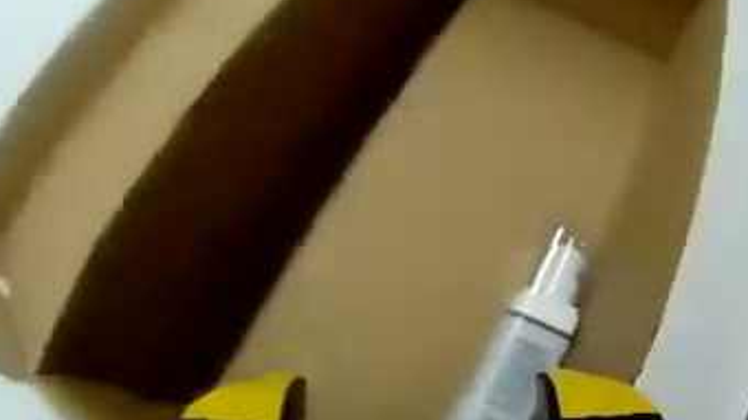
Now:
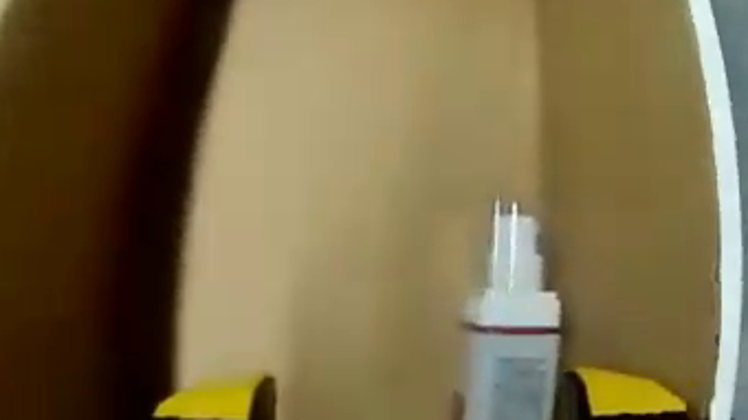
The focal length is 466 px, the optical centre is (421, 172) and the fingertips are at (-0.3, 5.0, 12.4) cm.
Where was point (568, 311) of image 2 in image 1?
[582, 325]
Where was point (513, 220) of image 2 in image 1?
[567, 250]
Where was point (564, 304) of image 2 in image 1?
[581, 319]
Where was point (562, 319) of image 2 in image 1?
[575, 330]
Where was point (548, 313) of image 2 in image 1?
[567, 322]
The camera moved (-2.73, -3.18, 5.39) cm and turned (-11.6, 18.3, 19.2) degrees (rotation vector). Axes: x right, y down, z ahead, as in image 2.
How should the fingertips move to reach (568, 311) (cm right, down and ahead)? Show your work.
Match in image 1: (582, 325)
Lens distortion: significant, but it mostly cancels in the depth
Corrected for the turn = (582, 325) rotated by (11.6, -18.3, -19.2) degrees = (448, 189)
Shift in y = 189 - 311 = -122 px
Pixels from centre = 189 - 172 = 17 px
Depth = (focal length * move down - pixels from centre * move ahead) / shift = (466 * (-3.18) - 17 * 5.39) / (-122) = (-1481.88 - 91.63) / (-122) = -1573.51 / (-122) = 12.9 cm
Right of the camera: about 4.4 cm
Down from the camera: about 4.1 cm
Offset = (right, down, depth) - fingertips = (4.4, 4.1, 12.9) - (-0.3, 5.0, 12.4) = (4.7, -0.9, 0.5) cm
Between the fingers? maybe
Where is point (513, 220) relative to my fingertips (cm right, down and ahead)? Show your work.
Match in image 1: (567, 250)
Lens distortion: too large to triangulate
Depth by eye: about 14.2 cm
Right of the camera = (x - centre x) * depth / focal length = (513 - 421) * 14.2 / 466 = 2.8 cm
Down from the camera = (y - centre y) * depth / focal length = (220 - 172) * 14.2 / 466 = 1.5 cm
Offset = (right, down, depth) - fingertips = (2.8, 1.5, 14.2) - (-0.3, 5.0, 12.4) = (3.1, -3.5, 1.8) cm
Between the fingers? no
